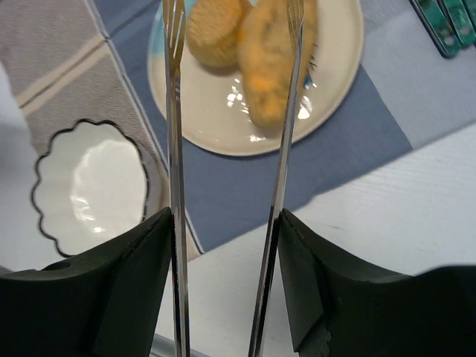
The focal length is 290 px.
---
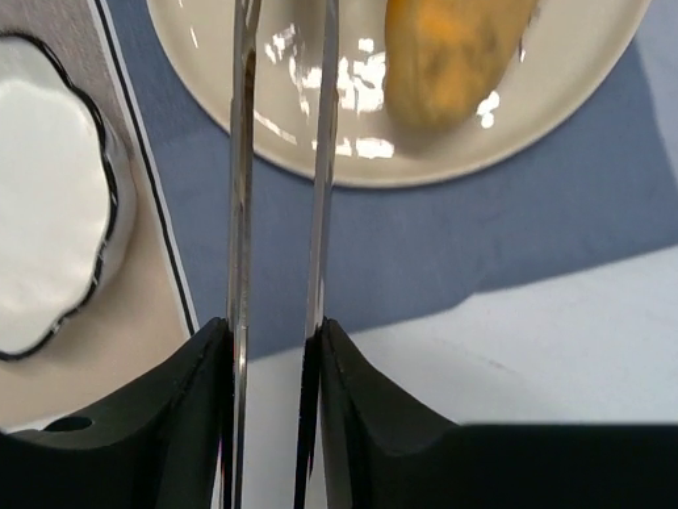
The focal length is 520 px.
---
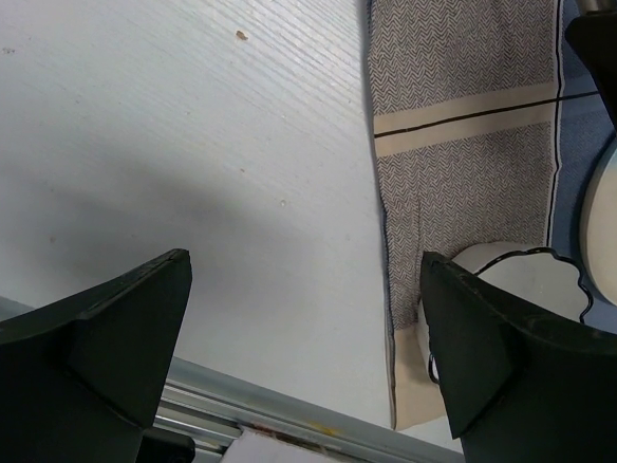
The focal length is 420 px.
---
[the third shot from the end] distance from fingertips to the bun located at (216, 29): 0.176 meters
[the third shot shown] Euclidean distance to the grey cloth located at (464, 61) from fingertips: 0.203 meters
